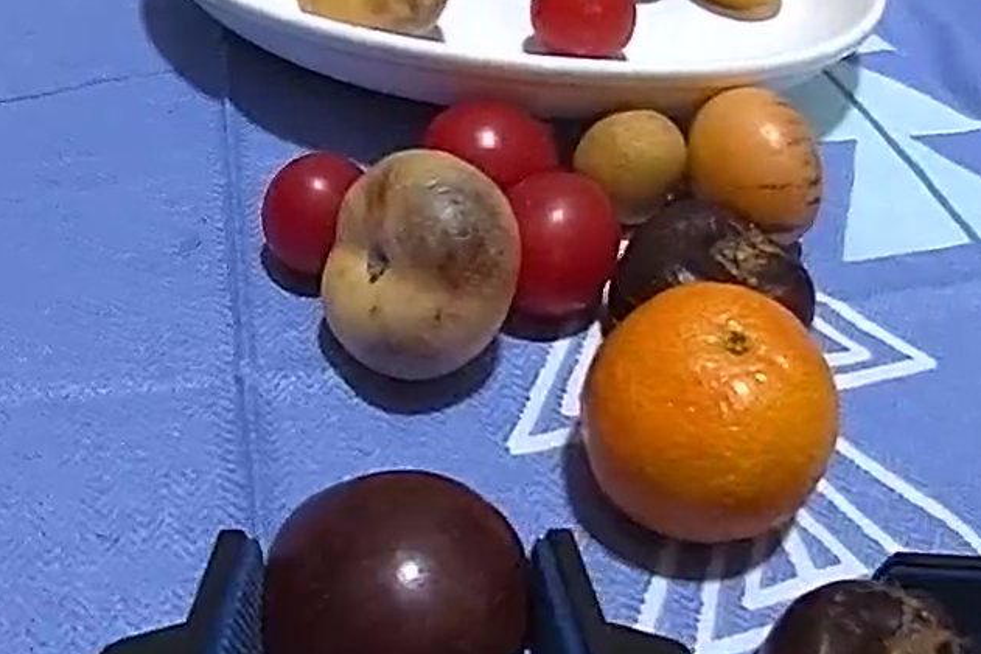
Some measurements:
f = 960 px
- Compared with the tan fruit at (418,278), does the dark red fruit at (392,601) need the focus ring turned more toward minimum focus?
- Yes.
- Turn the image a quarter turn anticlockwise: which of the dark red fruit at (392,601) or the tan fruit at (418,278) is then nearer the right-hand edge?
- The dark red fruit.
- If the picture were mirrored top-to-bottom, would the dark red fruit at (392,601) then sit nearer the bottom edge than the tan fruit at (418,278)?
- No.
